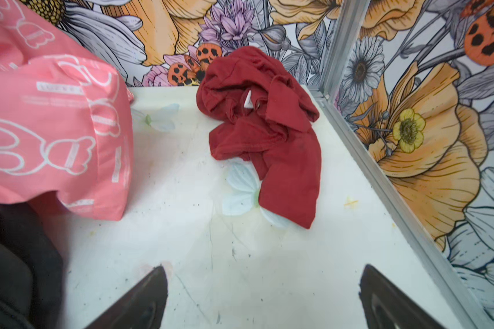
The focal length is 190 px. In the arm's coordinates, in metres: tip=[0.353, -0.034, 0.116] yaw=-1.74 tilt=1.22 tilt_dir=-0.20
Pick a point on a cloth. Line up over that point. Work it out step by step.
Cloth: pixel (268, 135)
Going straight down, the gripper lands at: (253, 315)
Gap right in the picture ≈ 0.013 m
Gap up in the picture ≈ 0.179 m
Picture right, in the arm's axes = (cos(yaw), sin(yaw)) = (cos(-1.74), sin(-1.74)) = (-0.168, -0.986)
Picture up, in the arm's axes = (-sin(yaw), cos(yaw)) = (0.986, -0.168)
Move = gap right × picture right + gap up × picture up = 0.013 × (-0.168, -0.986) + 0.179 × (0.986, -0.168) = (0.174, -0.043) m
Target = tip + move = (0.353, -0.034) + (0.174, -0.043) = (0.527, -0.077) m
Length of the move = √(0.174² + (-0.043)²) = 0.179 m
Lined up before the move (within 0.02 m)? 0.179 ≥ 0.02, so no
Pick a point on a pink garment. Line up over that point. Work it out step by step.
Pink garment: pixel (63, 142)
Going straight down, the gripper lands at: (253, 315)
Gap right in the picture ≈ -0.153 m
Gap up in the picture ≈ 0.089 m
Picture right, in the arm's axes = (cos(yaw), sin(yaw)) = (cos(-1.74), sin(-1.74)) = (-0.168, -0.986)
Picture up, in the arm's axes = (-sin(yaw), cos(yaw)) = (0.986, -0.168)
Move = gap right × picture right + gap up × picture up = -0.153 × (-0.168, -0.986) + 0.089 × (0.986, -0.168) = (0.113, 0.136) m
Target = tip + move = (0.353, -0.034) + (0.113, 0.136) = (0.466, 0.102) m
Length of the move = √(0.113² + 0.136²) = 0.177 m
Lined up before the move (within 0.02 m)? 0.177 ≥ 0.02, so no
